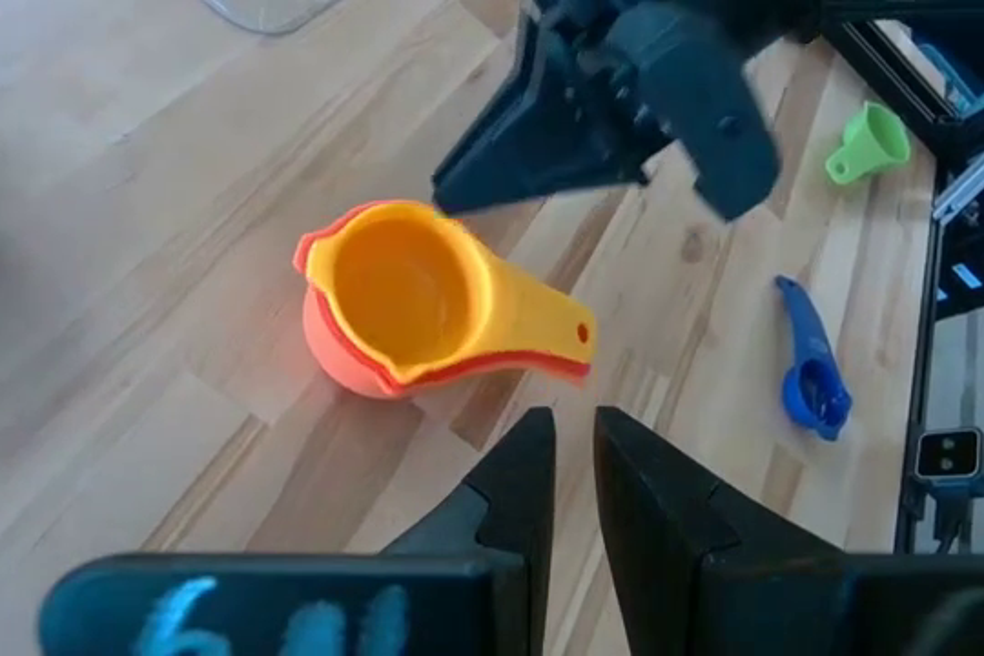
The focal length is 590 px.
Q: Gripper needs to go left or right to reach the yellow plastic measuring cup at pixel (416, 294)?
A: left
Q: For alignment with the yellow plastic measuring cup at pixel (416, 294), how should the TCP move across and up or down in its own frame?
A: left: 2.4 inches, down: 0.9 inches
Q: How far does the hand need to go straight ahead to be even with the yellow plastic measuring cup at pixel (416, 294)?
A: 6.7 inches
